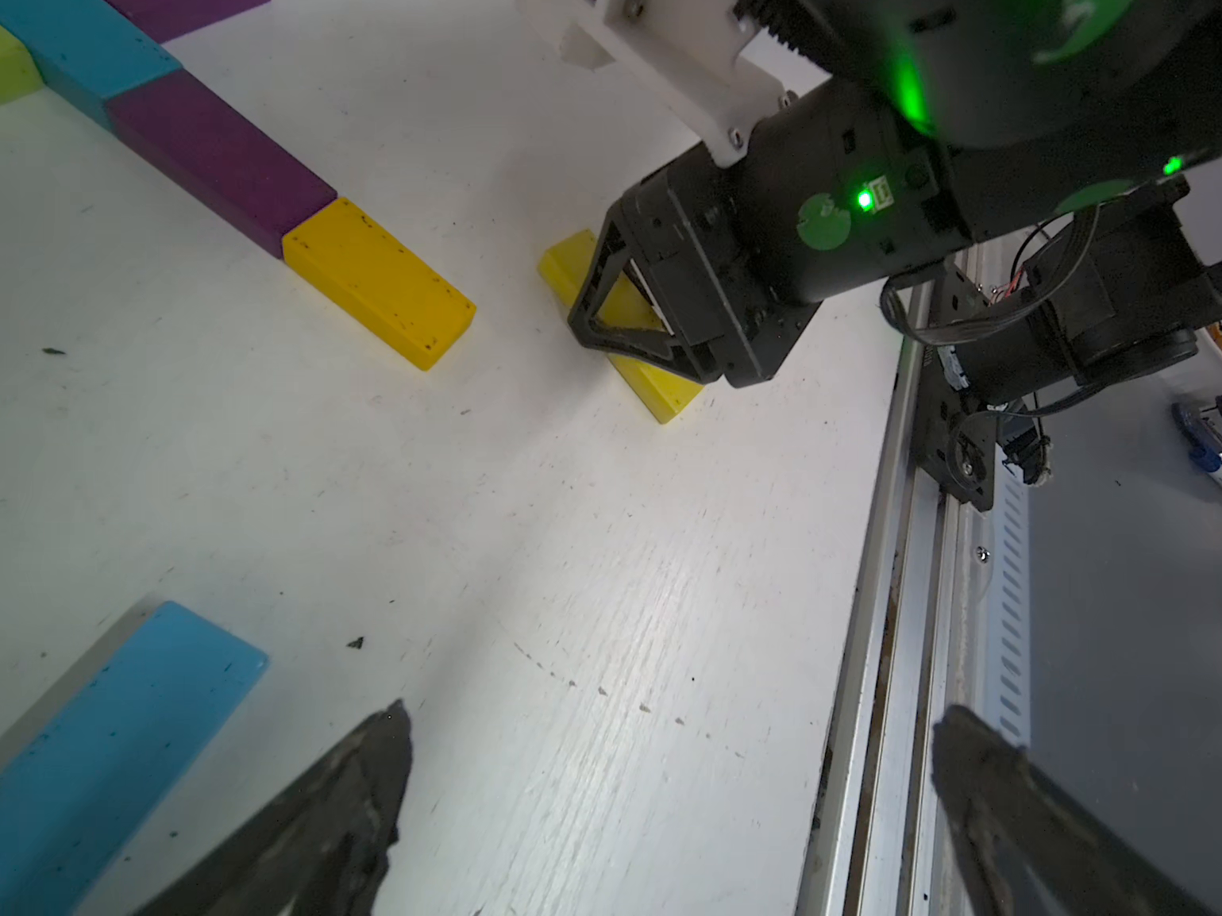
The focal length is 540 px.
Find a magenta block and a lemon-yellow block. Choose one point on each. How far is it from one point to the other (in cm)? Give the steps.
Magenta block: pixel (184, 130), depth ≈ 17.8 cm
Lemon-yellow block: pixel (343, 252), depth ≈ 19.1 cm
Offset in the image plane ≈ 5.6 cm
Depth offset = 19.1 - 17.8 = 1.3 cm
Straight-line distance = √(offset in the image plane² + depth offset²) = √(5.6² + 1.3²) = 5.7 cm
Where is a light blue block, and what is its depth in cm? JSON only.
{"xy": [68, 834], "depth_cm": 11.7}
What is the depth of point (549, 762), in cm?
18.1
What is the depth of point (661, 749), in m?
0.20
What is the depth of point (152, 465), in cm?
15.5
